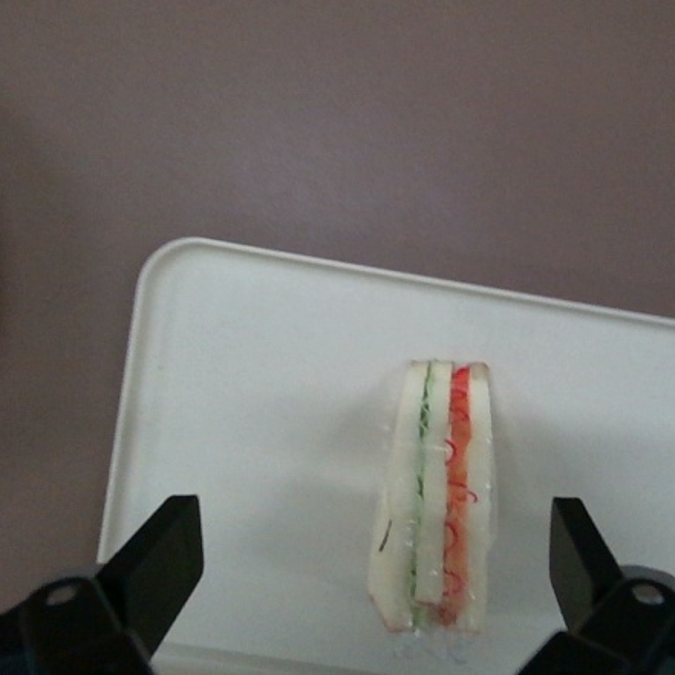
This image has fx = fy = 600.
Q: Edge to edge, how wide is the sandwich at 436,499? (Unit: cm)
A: 5.6 centimetres.
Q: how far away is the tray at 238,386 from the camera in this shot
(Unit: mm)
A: 354 millimetres.
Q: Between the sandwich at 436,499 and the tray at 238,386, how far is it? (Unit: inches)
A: 5.7 inches.
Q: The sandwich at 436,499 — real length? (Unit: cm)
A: 13.4 centimetres.
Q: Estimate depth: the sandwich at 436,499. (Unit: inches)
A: 11.0 inches.
